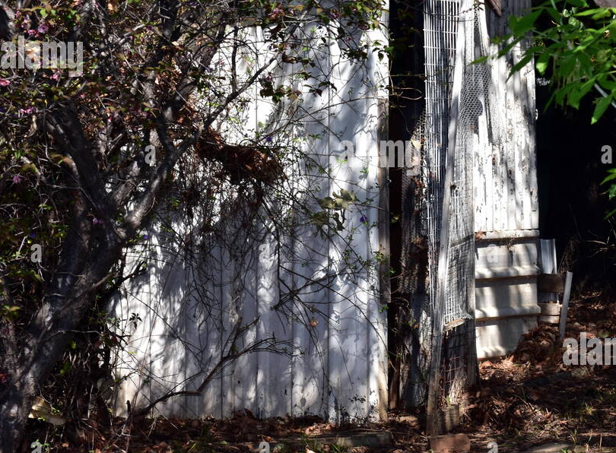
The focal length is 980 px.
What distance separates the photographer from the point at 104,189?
5435 mm

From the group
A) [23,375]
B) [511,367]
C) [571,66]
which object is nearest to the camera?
[571,66]

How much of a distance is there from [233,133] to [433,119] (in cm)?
152

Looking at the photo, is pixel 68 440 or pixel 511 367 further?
pixel 511 367

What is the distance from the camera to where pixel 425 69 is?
7346 millimetres

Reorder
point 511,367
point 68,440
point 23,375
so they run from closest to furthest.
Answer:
point 23,375
point 68,440
point 511,367

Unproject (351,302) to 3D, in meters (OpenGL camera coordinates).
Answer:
(0.33, -0.57, -7.29)

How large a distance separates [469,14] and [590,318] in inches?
162

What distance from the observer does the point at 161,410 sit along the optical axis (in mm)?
7379

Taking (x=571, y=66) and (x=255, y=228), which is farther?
(x=255, y=228)

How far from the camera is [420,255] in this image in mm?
7501

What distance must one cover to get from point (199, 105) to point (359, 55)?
134 centimetres

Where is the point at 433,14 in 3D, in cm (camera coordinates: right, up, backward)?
(96, 161, -736)

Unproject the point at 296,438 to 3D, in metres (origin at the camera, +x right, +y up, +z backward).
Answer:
(-0.07, -1.50, -6.99)

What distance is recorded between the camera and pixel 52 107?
489cm

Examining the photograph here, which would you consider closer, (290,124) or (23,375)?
(23,375)

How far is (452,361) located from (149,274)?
236 cm

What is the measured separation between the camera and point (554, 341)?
935cm

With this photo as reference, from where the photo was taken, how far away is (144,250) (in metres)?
7.17

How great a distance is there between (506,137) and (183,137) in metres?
4.21

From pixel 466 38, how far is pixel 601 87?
421 centimetres

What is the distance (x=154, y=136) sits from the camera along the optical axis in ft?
19.7

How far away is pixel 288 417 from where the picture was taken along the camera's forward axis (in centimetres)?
736
